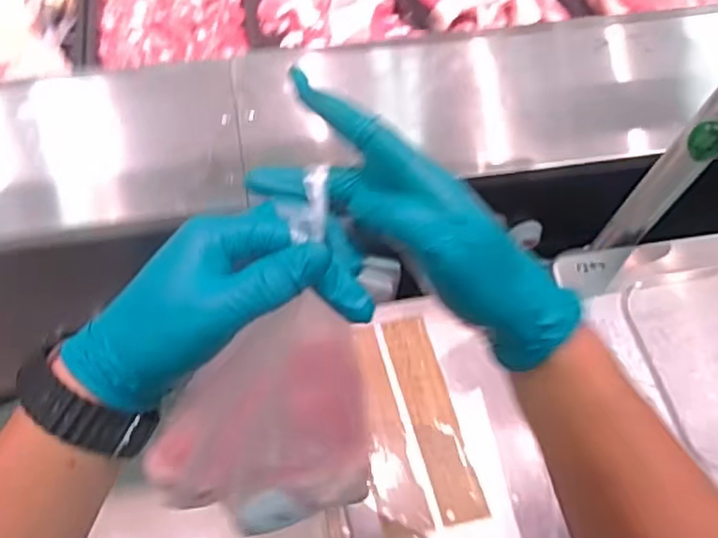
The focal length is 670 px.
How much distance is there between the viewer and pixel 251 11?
118.2 centimetres

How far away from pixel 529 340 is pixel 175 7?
1062 millimetres

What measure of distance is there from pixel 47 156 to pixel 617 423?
2.534ft

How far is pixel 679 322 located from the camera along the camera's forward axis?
2.159 feet

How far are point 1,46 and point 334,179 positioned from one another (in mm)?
958

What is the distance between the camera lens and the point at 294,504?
515mm

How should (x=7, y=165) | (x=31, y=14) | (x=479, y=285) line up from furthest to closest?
(x=31, y=14) → (x=7, y=165) → (x=479, y=285)

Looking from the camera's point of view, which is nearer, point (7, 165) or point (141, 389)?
point (141, 389)

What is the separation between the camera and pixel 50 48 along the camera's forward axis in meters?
1.080

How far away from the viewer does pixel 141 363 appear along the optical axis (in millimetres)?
313

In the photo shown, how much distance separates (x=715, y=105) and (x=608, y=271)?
0.180m

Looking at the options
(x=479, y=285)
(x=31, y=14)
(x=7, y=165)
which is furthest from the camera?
(x=31, y=14)

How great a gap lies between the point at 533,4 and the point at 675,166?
27.88 inches

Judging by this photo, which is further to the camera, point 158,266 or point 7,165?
point 7,165

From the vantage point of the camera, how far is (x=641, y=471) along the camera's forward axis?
0.362 meters

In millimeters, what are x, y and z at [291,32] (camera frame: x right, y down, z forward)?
(-126, -440, 1206)

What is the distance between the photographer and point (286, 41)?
1202 millimetres

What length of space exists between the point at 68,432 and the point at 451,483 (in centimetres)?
46.9

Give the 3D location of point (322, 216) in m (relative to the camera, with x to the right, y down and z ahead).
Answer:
(-0.021, -0.029, 0.364)

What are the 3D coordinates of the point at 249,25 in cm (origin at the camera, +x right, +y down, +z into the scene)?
(-20.0, -44.3, 117.2)

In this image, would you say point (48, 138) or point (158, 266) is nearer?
point (158, 266)

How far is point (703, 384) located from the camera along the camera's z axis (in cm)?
62.9

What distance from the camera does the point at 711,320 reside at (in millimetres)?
660
